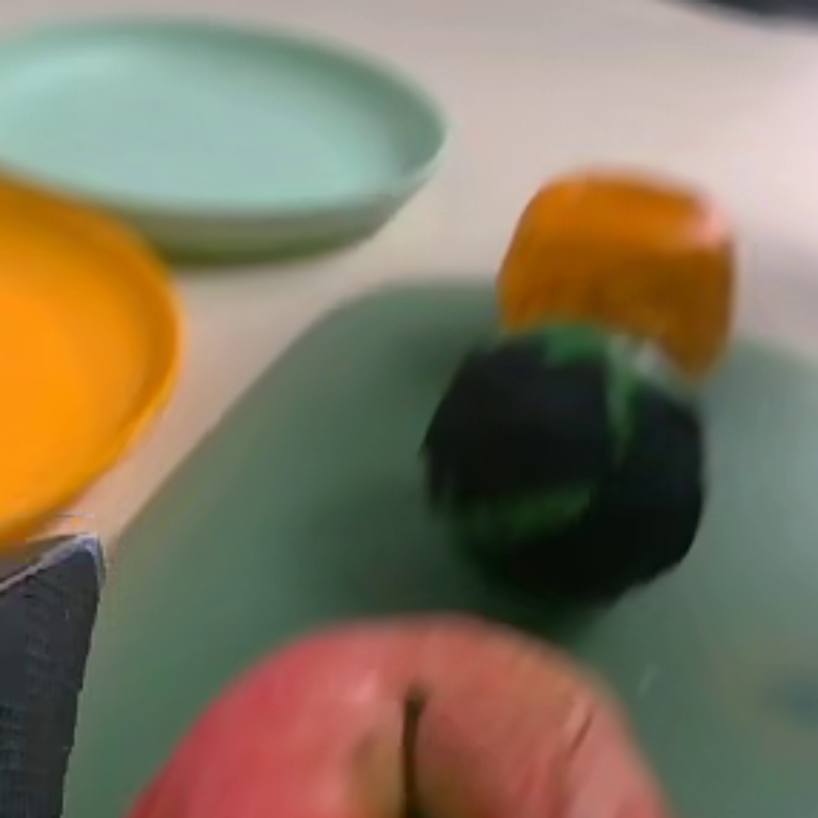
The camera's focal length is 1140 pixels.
**Question:** Which way, left or right, should the dark green-and-black ball be pushed, as seen from the camera, to bring it to the middle of the picture?
**Answer:** Left

**Question:** To bring the dark green-and-black ball to the middle of the view, should the viewport pan left or right?
**Answer:** Right

